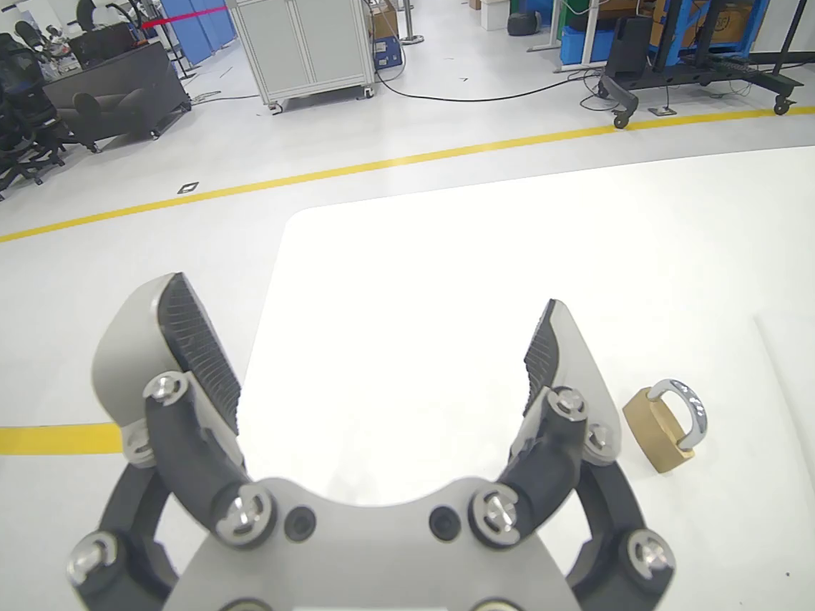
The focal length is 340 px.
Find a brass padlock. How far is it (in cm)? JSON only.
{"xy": [660, 436], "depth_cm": 20.0}
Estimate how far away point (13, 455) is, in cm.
106.0
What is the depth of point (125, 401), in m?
0.086
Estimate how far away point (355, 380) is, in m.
0.289
